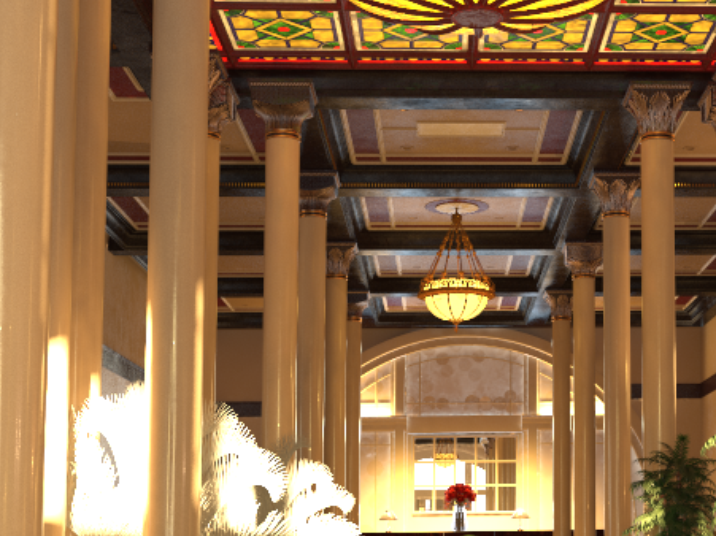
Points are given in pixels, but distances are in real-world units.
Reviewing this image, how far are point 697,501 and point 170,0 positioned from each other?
6919mm

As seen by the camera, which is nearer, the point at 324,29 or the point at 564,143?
the point at 324,29

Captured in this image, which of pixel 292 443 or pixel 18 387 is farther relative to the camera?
pixel 292 443

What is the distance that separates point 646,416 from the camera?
1403cm

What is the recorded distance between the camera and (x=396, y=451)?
98.8 feet

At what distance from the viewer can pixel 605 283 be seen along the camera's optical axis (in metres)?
17.8

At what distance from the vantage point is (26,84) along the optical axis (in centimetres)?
547

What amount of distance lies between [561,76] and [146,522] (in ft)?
27.1

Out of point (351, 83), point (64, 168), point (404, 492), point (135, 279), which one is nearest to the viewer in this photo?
point (64, 168)

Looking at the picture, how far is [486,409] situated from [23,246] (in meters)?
25.4

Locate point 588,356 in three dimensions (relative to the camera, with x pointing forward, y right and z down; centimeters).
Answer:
(2162, 367, 138)

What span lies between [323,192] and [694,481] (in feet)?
23.1

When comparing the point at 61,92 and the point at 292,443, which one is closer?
the point at 61,92

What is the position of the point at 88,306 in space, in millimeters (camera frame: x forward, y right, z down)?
(9650, -1796, 283)

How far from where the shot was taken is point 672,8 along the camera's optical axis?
43.7 ft

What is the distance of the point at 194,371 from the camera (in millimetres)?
8709

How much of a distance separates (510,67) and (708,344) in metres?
16.1

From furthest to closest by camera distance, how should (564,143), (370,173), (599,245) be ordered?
1. (599,245)
2. (370,173)
3. (564,143)

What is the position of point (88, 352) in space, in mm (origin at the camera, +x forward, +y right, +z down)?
(9597, -1791, 591)

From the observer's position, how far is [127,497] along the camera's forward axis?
9288mm

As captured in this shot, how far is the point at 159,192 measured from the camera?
8898 mm

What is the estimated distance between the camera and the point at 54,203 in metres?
8.94

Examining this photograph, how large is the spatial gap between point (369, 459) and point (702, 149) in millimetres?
14144
